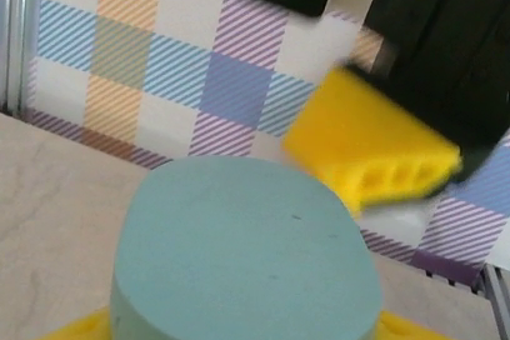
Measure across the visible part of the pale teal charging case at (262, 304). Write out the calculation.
Actual size ≈ 3.6 cm
Edge pixels: (110, 304), (380, 304)
Apparent size = 380 - 110 = 270 px
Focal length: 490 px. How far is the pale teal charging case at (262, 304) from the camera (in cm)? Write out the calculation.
Distance = focal length × actual size / apparent size = 490 × 3.6 / 270 = 6.5 cm
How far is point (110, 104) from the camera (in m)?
0.735
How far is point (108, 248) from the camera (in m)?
0.508
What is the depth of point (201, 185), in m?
0.082
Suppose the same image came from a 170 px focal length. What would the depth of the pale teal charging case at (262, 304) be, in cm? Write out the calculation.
Distance = focal length × actual size / apparent size = 170 × 3.6 / 270 = 2.3 cm
